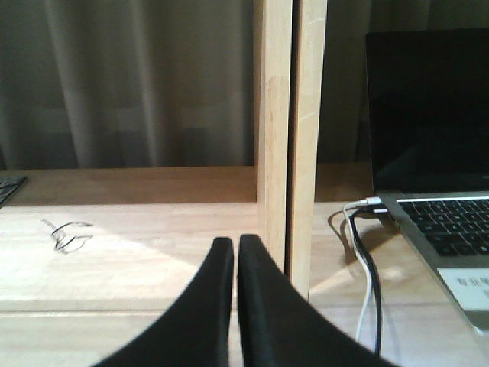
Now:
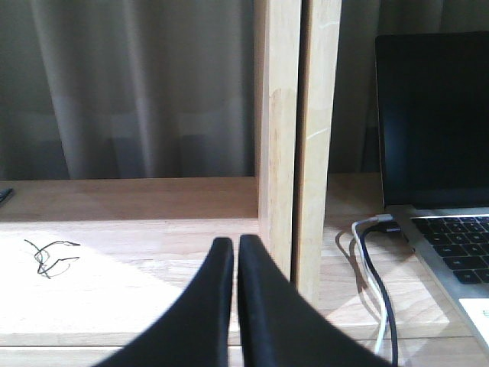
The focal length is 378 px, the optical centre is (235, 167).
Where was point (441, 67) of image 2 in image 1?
[427, 62]
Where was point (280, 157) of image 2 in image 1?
[275, 138]
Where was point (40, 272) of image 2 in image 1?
[57, 248]
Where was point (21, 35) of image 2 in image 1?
[34, 33]
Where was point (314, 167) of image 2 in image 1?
[305, 146]
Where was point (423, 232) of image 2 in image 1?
[408, 213]
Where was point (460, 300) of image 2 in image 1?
[439, 270]
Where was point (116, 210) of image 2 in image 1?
[124, 196]
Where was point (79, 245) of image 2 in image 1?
[91, 225]
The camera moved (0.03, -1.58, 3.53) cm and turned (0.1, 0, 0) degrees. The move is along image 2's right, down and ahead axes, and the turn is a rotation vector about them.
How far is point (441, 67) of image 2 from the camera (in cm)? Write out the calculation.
Match in image 1: (427, 62)
Lens distortion: small
Corrected for the turn = (427, 62) rotated by (-0.1, 0, 0) degrees = (427, 63)
Disparity in x = 427 - 441 = -14 px
Pixels from centre = 427 - 235 = 192 px
Depth = (focal length * move right - pixels from centre * move ahead) / disparity = (378 * 0.03 - 192 * 3.53) / (-14) = (11.34 - 677.76) / (-14) = -666.42 / (-14) = 47.6 cm
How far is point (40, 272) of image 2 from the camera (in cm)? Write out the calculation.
Match in image 1: (57, 248)
Lens distortion: small
Corrected for the turn = (57, 248) rotated by (-0.1, 0, 0) degrees = (57, 249)
Disparity in y = 249 - 272 = -23 px
Pixels from centre = 249 - 167 = 82 px
Depth = (focal length * move down - pixels from centre * move ahead) / disparity = (378 * (-1.58) - 82 * 3.53) / (-23) = (-597.24 - 289.46) / (-23) = -886.7 / (-23) = 38.6 cm
